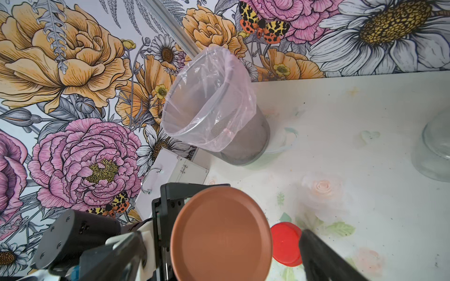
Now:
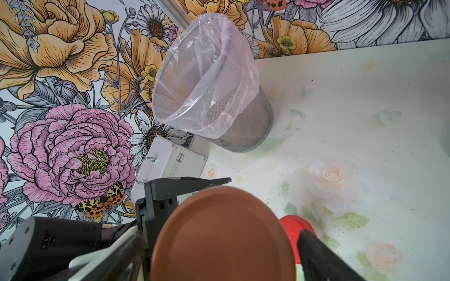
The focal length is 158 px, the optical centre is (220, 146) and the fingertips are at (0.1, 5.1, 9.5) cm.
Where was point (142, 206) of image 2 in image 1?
[157, 204]
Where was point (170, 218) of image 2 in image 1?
[183, 209]
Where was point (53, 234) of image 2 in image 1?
[87, 223]
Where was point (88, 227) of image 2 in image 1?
[111, 222]
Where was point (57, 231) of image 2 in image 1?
[89, 222]
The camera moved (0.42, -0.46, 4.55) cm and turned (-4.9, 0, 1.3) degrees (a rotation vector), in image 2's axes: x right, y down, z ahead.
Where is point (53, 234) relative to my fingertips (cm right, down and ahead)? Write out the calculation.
Match in image 1: (87, 223)
Lens distortion: small
Corrected for the turn = (87, 223) rotated by (4.9, 0, -1.3) degrees = (94, 210)
Parallax in x = 94 - 53 = 41 px
Pixels from centre = 94 - 220 = -126 px
Depth = (focal length × move right - pixels from centre × move ahead) / parallax = (158 × 0.42 - (-126) × 4.55) / 41 = (66.36 - (-573.3)) / 41 = 639.66 / 41 = 15.6 cm
Right of the camera ≈ -16.6 cm
Down from the camera ≈ 8.1 cm
From the fingertips = (right, down, depth) - fingertips = (-16.6, 8.1, 15.6) - (0.1, 5.1, 9.5) = (-16.7, 3.0, 6.1) cm
Between the fingers? no
